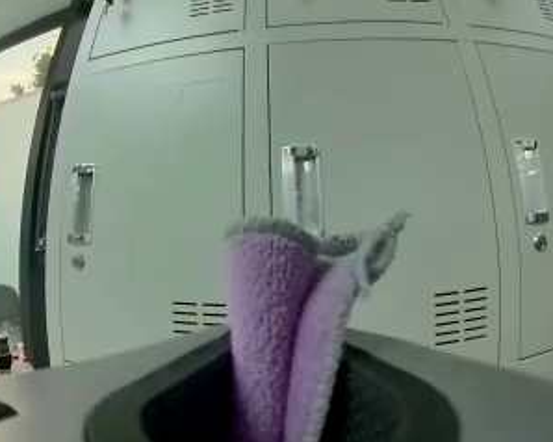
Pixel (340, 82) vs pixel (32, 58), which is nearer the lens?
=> Pixel (340, 82)
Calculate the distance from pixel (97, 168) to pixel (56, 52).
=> 72.5in
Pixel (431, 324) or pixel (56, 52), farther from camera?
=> Pixel (56, 52)
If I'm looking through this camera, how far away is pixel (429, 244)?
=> 11.4in
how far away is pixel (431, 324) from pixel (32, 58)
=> 98.2in
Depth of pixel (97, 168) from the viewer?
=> 13.2in
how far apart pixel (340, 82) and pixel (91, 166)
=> 13.6in
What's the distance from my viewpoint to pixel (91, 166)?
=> 13.2in
